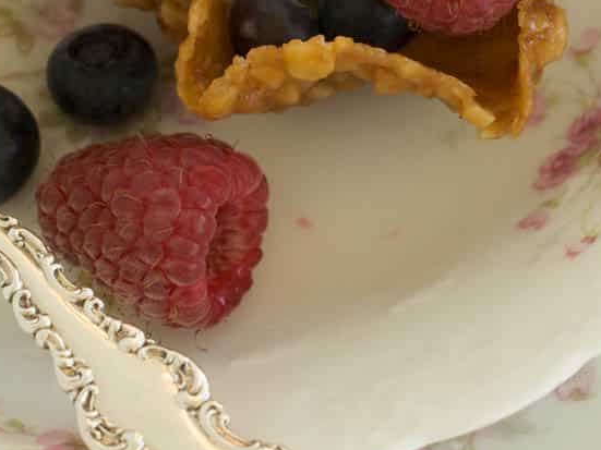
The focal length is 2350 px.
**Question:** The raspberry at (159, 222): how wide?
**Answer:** approx. 2.2 cm

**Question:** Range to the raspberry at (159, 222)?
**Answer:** approx. 21.8 cm

